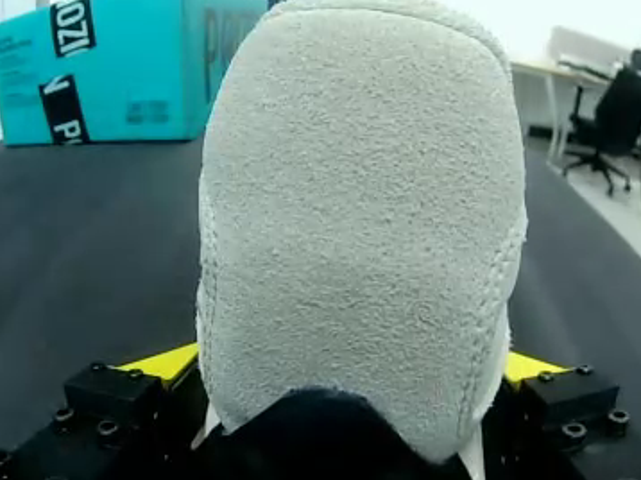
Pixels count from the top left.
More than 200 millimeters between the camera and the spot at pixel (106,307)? No.
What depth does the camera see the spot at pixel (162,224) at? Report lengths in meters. Depth: 0.221 meters.
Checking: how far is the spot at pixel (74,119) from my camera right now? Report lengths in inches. About 12.9 inches.
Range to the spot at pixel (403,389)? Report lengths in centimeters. I'd estimate 6.3 centimeters.
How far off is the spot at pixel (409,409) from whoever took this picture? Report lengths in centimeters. 6.3 centimeters from the camera.
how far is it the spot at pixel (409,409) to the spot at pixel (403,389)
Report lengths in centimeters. That's roughly 0.4 centimeters.
